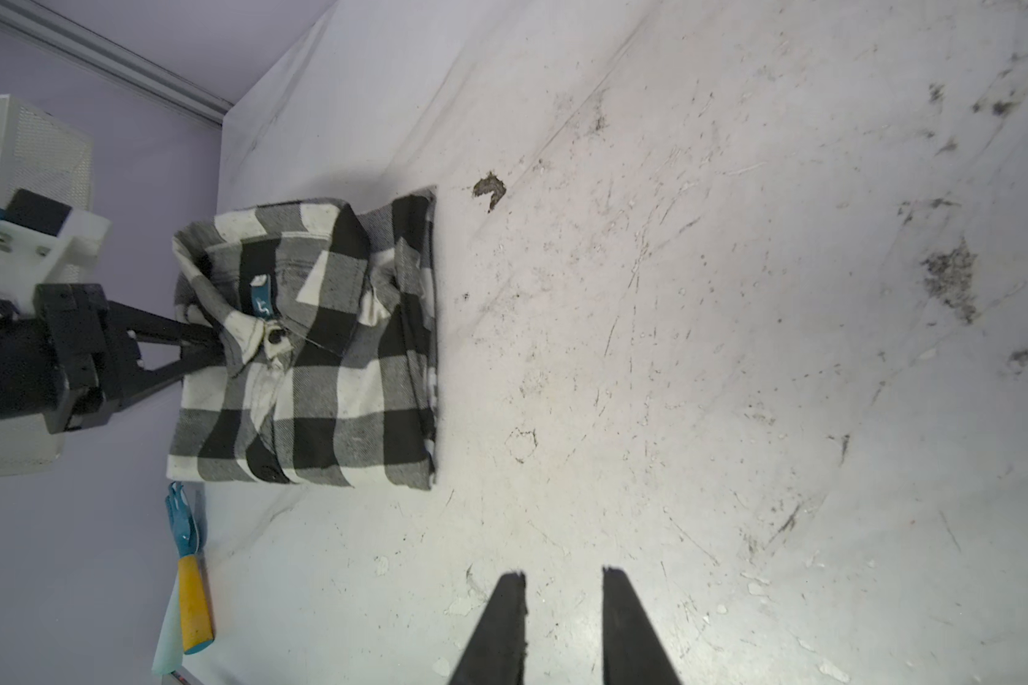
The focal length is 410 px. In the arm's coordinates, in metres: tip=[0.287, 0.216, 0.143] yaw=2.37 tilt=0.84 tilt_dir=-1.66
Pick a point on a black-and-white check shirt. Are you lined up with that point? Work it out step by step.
Black-and-white check shirt: pixel (309, 282)
Going straight down, the gripper lands at: (708, 504)
Error right in the image: about -0.274 m
Error up in the image: about 0.137 m
Image right, in the arm's axes = (cos(yaw), sin(yaw)) = (cos(2.37), sin(2.37)) = (-0.717, 0.697)
Image up, in the arm's axes = (-sin(yaw), cos(yaw)) = (-0.697, -0.717)
Move = error right * image right + error up * image up = -0.274 * (-0.717, 0.697) + 0.137 * (-0.697, -0.717) = (0.101, -0.289) m
Goal = tip + move = (0.287, 0.216) + (0.101, -0.289) = (0.388, -0.073) m
Distance to move = sqrt(0.101^2 + (-0.289)^2) = 0.306 m
Lined up (within 0.02 m)? 0.306 >= 0.02, so no
